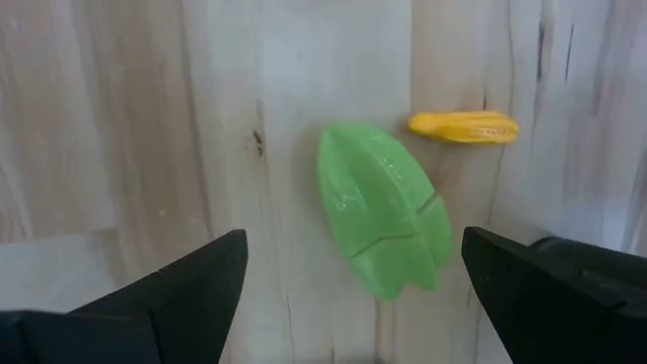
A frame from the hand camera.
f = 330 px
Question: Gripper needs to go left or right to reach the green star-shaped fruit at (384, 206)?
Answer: Right

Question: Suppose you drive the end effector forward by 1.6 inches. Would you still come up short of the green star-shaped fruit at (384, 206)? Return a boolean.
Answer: False

